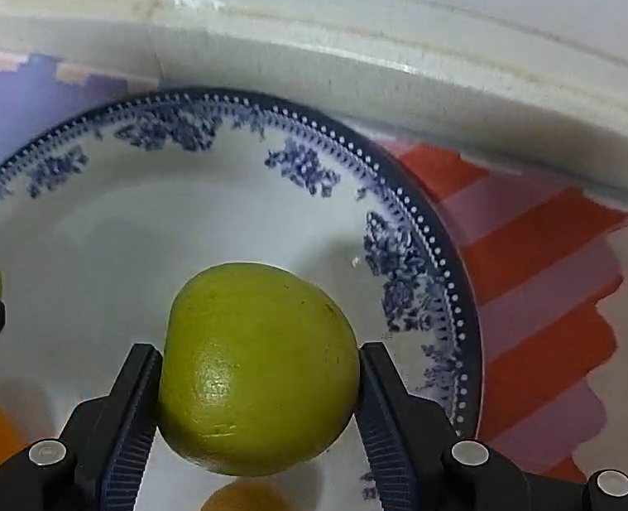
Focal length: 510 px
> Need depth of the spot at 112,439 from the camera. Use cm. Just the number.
7.7
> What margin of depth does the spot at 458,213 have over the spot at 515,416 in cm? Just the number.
2.7
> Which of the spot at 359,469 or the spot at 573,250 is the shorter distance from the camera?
spot at 359,469
